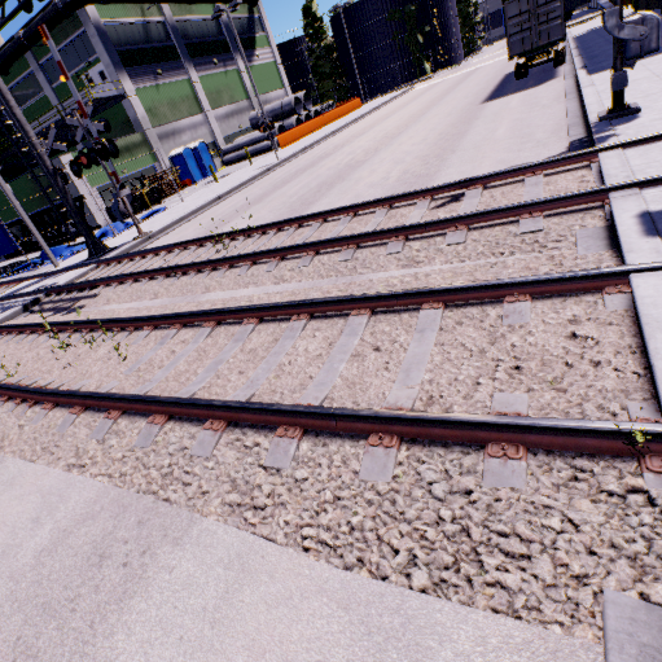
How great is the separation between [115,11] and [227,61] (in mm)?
12505

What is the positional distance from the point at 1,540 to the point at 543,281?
6.15 meters

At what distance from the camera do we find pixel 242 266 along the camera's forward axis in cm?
890

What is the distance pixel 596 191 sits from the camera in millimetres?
5853

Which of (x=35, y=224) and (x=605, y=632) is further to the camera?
(x=35, y=224)

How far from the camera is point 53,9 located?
90.1ft

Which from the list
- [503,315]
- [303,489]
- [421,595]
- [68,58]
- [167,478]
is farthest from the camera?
[68,58]

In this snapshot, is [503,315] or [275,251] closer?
[503,315]

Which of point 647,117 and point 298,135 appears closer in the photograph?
point 647,117

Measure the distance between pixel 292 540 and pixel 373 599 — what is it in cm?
74

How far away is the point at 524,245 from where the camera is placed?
586 centimetres

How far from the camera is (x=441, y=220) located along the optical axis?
683 centimetres

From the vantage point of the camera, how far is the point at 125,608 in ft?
9.94

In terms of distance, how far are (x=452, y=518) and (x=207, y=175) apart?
37980 mm

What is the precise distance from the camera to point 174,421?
4.71m

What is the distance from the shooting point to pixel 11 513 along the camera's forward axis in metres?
4.39

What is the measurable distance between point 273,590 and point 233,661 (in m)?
0.44

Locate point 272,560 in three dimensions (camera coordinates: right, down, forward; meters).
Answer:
(-0.43, 1.65, 3.01)

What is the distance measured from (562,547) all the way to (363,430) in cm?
156

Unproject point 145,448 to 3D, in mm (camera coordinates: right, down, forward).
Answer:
(-2062, 1300, 4508)

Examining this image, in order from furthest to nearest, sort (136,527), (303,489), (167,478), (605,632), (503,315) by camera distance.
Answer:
(503,315), (167,478), (136,527), (303,489), (605,632)

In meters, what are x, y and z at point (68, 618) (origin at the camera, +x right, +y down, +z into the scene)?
(-2.01, 2.19, 3.09)

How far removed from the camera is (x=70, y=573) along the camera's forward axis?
3453 millimetres
